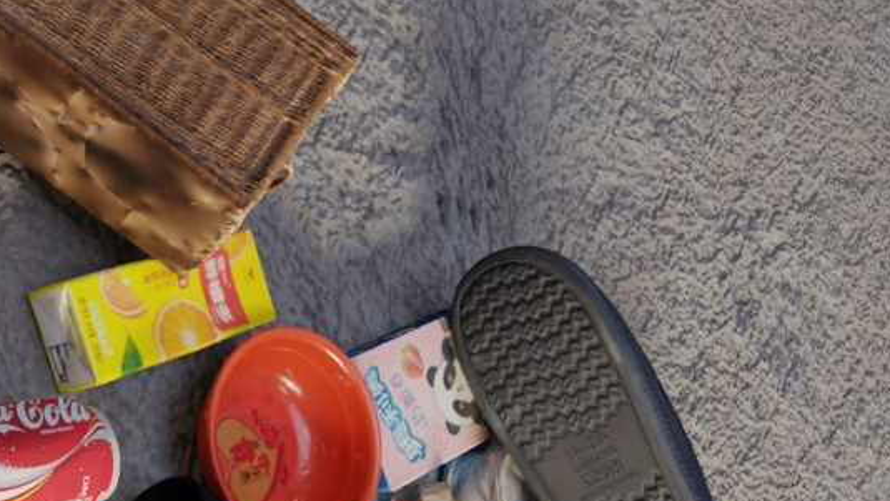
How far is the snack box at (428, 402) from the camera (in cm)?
98.2
